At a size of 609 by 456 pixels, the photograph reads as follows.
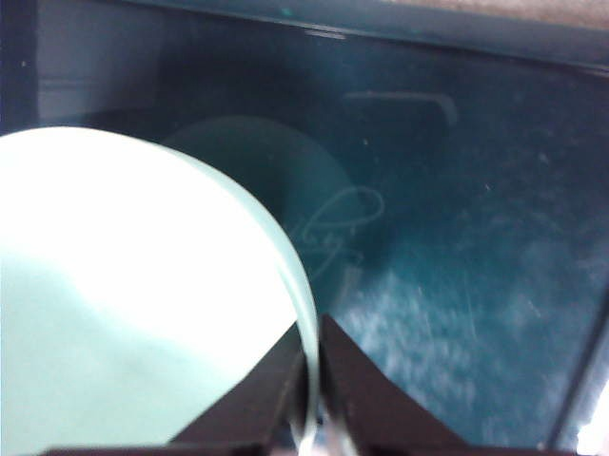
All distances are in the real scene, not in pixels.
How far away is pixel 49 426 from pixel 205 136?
0.106 m

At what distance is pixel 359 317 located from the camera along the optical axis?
0.498ft

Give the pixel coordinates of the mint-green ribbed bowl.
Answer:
(125, 286)

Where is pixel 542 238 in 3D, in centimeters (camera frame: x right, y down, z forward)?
(7.1, 0.4, 13.3)

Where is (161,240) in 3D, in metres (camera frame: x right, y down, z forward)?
(-0.049, 0.005, 0.138)

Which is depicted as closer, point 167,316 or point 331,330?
point 331,330

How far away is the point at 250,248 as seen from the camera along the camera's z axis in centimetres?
13.1

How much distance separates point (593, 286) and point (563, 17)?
8.0 centimetres

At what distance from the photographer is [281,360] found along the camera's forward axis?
0.309ft

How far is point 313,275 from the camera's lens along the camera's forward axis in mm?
151

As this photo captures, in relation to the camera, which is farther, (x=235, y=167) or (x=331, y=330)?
(x=235, y=167)

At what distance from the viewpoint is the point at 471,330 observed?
145 millimetres

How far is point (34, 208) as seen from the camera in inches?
4.87

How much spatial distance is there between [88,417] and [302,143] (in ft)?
0.376

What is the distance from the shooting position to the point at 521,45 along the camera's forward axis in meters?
0.119

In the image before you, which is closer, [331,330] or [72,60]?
[331,330]

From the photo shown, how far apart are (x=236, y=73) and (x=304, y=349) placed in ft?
0.293

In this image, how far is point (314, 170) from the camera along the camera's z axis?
14.1 cm
